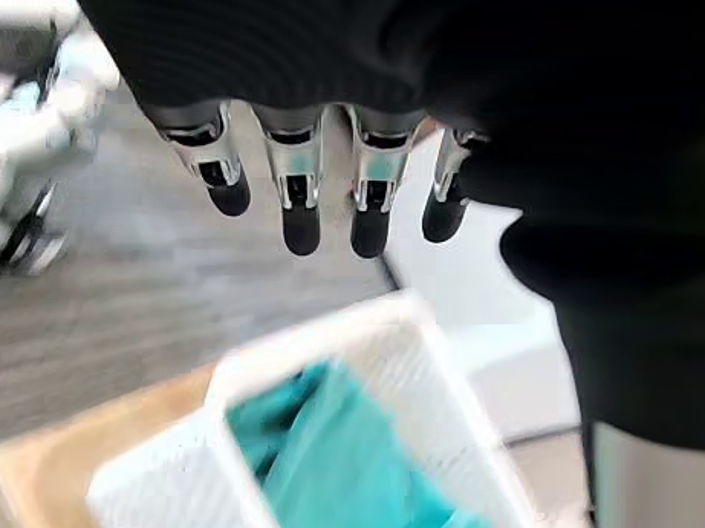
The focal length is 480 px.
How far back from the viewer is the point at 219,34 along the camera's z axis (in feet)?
0.22

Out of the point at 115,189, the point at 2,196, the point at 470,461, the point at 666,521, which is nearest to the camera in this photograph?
the point at 666,521

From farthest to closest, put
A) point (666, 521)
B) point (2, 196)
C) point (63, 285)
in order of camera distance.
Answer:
1. point (63, 285)
2. point (2, 196)
3. point (666, 521)

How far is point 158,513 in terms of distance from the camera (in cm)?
22.6

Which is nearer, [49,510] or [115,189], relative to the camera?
[49,510]

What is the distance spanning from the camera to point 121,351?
2.455ft

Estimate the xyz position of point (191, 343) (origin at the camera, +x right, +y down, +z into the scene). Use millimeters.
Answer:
(-300, 149, 869)

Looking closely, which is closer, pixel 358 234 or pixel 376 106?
pixel 376 106

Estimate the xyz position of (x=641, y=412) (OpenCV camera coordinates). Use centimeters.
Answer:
(3.9, 2.0, 6.4)

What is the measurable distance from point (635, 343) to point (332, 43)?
5.5 cm

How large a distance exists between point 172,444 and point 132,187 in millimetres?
824

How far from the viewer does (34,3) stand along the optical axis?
0.46 metres

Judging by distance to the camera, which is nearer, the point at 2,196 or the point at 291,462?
the point at 291,462

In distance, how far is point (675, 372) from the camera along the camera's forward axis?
0.06 metres

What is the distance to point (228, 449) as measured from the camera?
0.21 metres

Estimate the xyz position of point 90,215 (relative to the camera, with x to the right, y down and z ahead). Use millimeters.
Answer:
(-449, -81, 830)

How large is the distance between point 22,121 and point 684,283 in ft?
1.84

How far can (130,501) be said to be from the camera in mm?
237

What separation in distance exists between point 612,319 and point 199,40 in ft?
0.22

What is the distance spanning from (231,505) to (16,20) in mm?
478

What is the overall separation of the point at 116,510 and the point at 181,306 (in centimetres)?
68.0

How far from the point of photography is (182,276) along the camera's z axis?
3.057ft

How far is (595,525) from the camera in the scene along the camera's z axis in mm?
78
